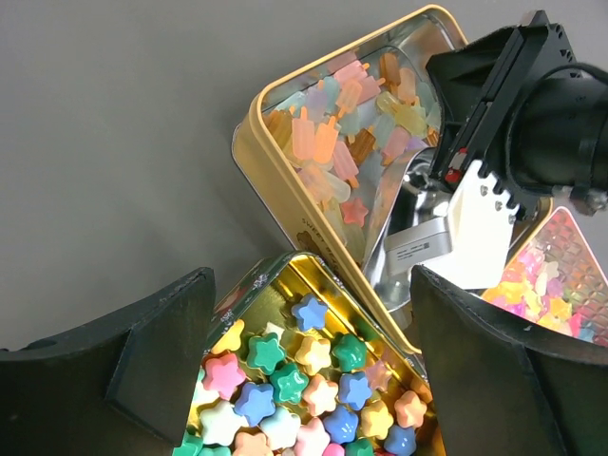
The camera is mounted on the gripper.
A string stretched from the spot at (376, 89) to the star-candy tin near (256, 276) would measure 17.5 cm.
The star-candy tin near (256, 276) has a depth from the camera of 20.8 cm.
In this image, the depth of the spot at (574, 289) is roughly 34.1 cm.
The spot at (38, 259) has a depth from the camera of 19.1 cm.
